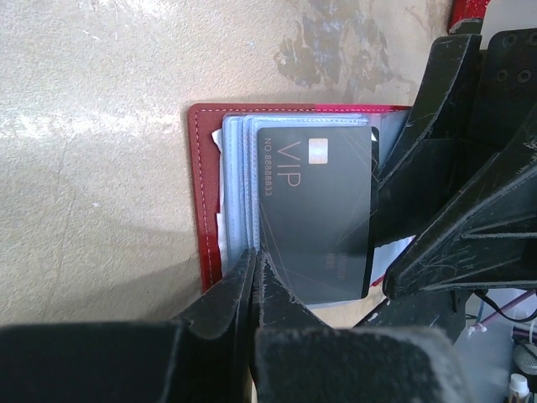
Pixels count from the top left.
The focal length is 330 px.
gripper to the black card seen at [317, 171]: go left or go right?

right

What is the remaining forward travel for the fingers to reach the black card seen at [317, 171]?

25 mm

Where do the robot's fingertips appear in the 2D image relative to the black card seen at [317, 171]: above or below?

below

